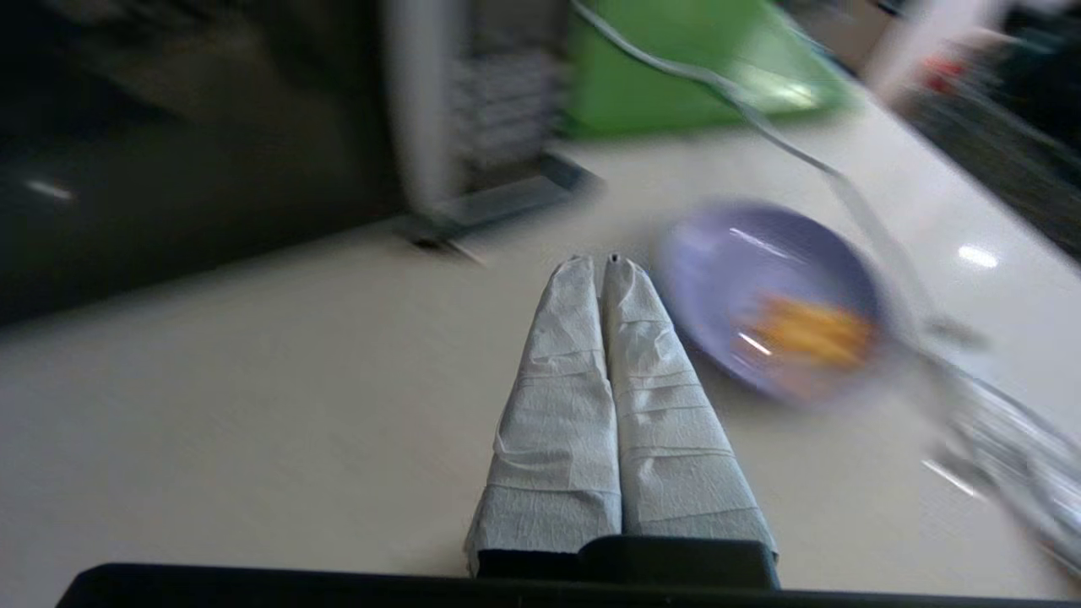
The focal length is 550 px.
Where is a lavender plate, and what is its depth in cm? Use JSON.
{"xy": [748, 252], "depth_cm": 49.7}
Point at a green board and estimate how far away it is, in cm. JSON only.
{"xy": [733, 36], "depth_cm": 69.4}
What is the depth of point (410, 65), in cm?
30.2
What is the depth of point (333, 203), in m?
0.379
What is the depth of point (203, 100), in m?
0.284
